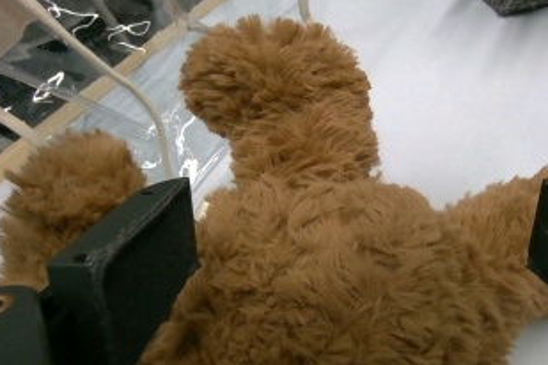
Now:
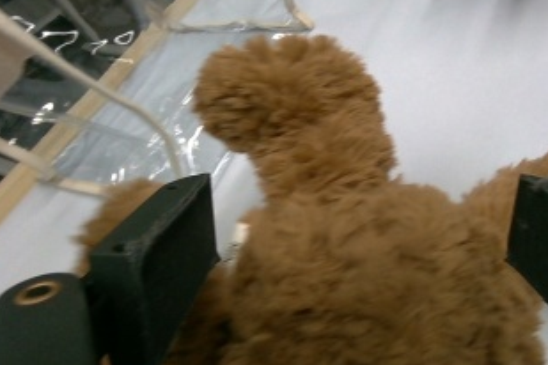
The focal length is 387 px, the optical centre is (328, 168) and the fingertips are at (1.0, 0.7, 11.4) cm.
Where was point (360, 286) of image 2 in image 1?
[312, 272]
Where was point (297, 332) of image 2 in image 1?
[235, 313]
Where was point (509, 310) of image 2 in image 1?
[475, 324]
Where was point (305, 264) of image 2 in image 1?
[258, 244]
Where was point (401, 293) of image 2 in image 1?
[354, 285]
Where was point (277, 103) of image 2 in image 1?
[261, 84]
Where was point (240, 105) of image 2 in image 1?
[223, 82]
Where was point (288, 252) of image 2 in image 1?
[243, 230]
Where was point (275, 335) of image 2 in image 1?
[213, 315]
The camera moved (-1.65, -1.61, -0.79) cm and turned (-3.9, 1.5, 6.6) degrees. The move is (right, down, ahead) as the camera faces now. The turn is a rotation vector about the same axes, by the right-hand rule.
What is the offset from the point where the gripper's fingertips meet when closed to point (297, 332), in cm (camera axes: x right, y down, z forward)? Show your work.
Same point in image 1: (235, 313)
Lens distortion: small
Without the rotation = (235, 313) rotated by (3.9, -1.5, -6.6) degrees = (242, 295)
Shift in x = 242 - 297 = -55 px
Pixels from centre = 242 - 328 = -86 px
Depth = (focal length * move right - pixels from centre * move ahead) / shift = (387 * (-1.65) - (-86) * (-0.79)) / (-55) = (-638.55 - 67.94) / (-55) = -706.49 / (-55) = 12.8 cm
Right of the camera = (x - centre x) * depth / focal length = (297 - 328) * 12.8 / 387 = -1.0 cm
Down from the camera = (y - centre y) * depth / focal length = (332 - 168) * 12.8 / 387 = 5.4 cm
Offset = (right, down, depth) - fingertips = (-1.0, 5.4, 12.8) - (1.0, 0.7, 11.4) = (-2.0, 4.7, 1.4) cm
Would the fingertips close on that exact spot? no
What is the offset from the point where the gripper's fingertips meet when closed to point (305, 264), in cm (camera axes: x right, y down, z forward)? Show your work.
Same point in image 1: (258, 244)
Lens distortion: small
Without the rotation = (258, 244) rotated by (3.9, -1.5, -6.6) degrees = (256, 225)
Shift in x = 256 - 305 = -49 px
Pixels from centre = 256 - 328 = -72 px
Depth = (focal length * move right - pixels from centre * move ahead) / shift = (387 * (-1.65) - (-72) * (-0.79)) / (-49) = (-638.55 - 56.88) / (-49) = -695.43 / (-49) = 14.2 cm
Right of the camera = (x - centre x) * depth / focal length = (305 - 328) * 14.2 / 387 = -0.8 cm
Down from the camera = (y - centre y) * depth / focal length = (264 - 168) * 14.2 / 387 = 3.5 cm
Offset = (right, down, depth) - fingertips = (-0.8, 3.5, 14.2) - (1.0, 0.7, 11.4) = (-1.8, 2.8, 2.8) cm
Would the fingertips close on that exact spot? no
